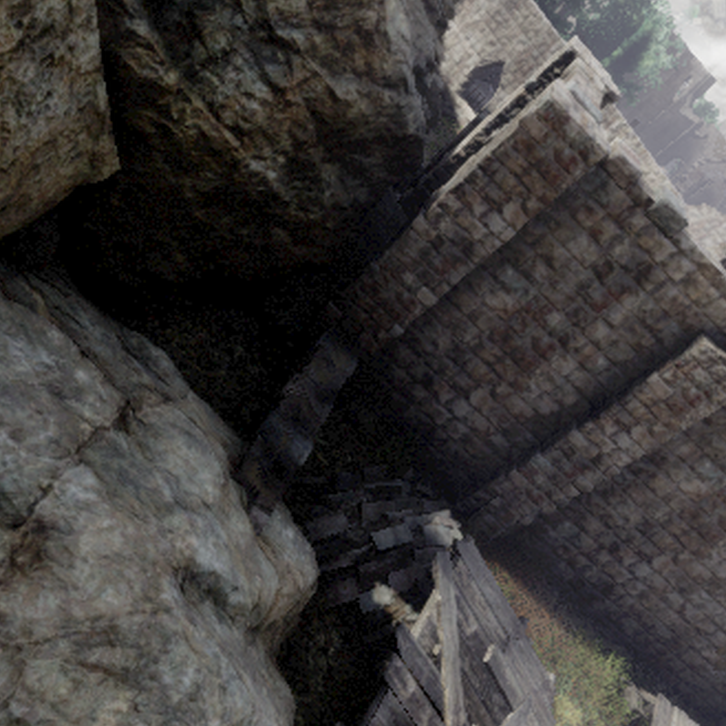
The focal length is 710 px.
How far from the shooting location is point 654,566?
49.9 ft

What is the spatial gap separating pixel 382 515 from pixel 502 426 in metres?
3.14

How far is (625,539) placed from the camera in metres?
15.0

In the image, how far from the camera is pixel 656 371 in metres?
12.3

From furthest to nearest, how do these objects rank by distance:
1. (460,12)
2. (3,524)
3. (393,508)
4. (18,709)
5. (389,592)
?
(460,12), (393,508), (389,592), (3,524), (18,709)

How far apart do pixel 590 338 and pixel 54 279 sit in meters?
8.72

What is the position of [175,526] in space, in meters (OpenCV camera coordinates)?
(-2.04, 1.83, 8.77)

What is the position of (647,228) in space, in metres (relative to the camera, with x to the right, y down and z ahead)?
(4.86, -2.29, 11.22)

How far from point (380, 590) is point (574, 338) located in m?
5.57

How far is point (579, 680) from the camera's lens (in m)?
14.7

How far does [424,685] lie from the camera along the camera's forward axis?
10.9 metres

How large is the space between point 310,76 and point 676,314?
24.2 ft

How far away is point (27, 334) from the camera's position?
911cm

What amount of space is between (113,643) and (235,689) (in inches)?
51.1

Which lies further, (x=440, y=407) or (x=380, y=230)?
(x=440, y=407)

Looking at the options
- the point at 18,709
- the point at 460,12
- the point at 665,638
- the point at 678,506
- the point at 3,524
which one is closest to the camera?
the point at 18,709

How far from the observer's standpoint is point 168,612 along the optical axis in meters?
7.88

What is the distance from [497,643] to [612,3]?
4899cm

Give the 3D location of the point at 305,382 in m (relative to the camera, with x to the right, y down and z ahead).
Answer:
(-0.85, 0.30, 12.33)

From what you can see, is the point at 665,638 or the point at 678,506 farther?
the point at 665,638

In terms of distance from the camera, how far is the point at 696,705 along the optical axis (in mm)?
17255

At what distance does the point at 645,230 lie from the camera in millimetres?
11256

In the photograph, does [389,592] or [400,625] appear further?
[389,592]
